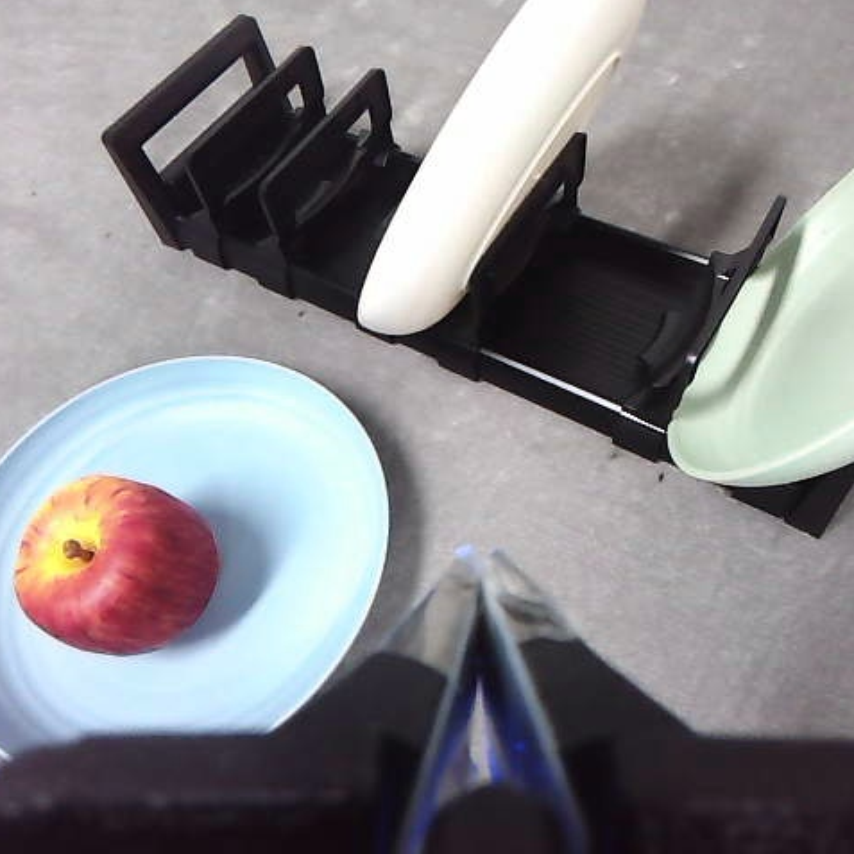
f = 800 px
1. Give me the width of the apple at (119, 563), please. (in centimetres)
Somewhere near 8 centimetres.
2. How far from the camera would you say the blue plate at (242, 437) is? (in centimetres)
The depth is 40 centimetres.
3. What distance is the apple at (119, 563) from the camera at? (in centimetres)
I'd estimate 31 centimetres.
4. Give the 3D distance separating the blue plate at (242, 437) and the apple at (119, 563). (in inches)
4 inches
